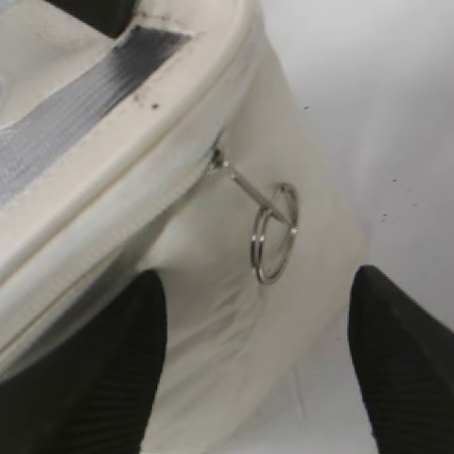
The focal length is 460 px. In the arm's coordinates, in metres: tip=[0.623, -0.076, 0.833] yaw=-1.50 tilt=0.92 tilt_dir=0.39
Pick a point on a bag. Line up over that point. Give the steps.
Bag: at (120, 158)
Where the gripper would land: (342, 355)
Gap right in the image ≈ -0.017 m
Gap up in the image ≈ 0.027 m
Image right, in the arm's axes = (cos(yaw), sin(yaw)) = (cos(-1.50), sin(-1.50)) = (0.071, -0.997)
Image up, in the arm's axes = (-sin(yaw), cos(yaw)) = (0.997, 0.071)
Move = gap right × image right + gap up × image up = -0.017 × (0.071, -0.997) + 0.027 × (0.997, 0.071) = (0.026, 0.019) m
Goal = tip + move = (0.623, -0.076) + (0.026, 0.019) = (0.649, -0.057) m
Length of the move = √(0.026² + 0.019²) = 0.032 m
Already lined up (within 0.02 m)? 0.032 ≥ 0.02, so no
